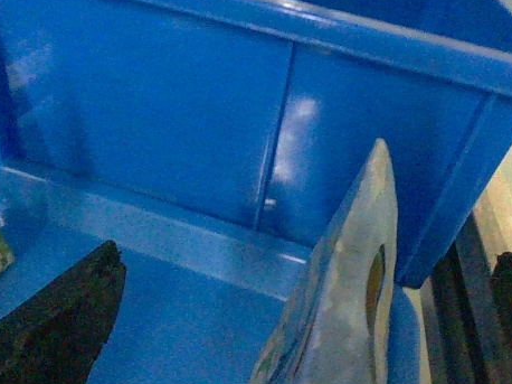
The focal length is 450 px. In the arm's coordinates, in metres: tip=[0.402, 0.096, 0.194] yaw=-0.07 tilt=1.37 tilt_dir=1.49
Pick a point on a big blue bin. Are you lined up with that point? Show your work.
Big blue bin: at (176, 69)
Going straight down, the gripper lands at: (303, 279)
Error right in the picture ≈ -0.058 m
Error up in the picture ≈ 0.150 m
Picture right, in the arm's axes = (cos(yaw), sin(yaw)) = (cos(-0.07), sin(-0.07)) = (0.998, -0.070)
Picture up, in the arm's axes = (-sin(yaw), cos(yaw)) = (0.070, 0.998)
Move = error right × picture right + error up × picture up = -0.058 × (0.998, -0.070) + 0.150 × (0.070, 0.998) = (-0.047, 0.154) m
New position = tip + move = (0.402, 0.096) + (-0.047, 0.154) = (0.355, 0.250) m
Length of the move = √((-0.047)² + 0.154²) = 0.161 m
Lined up (within 0.02 m)? 0.161 ≥ 0.02, so no
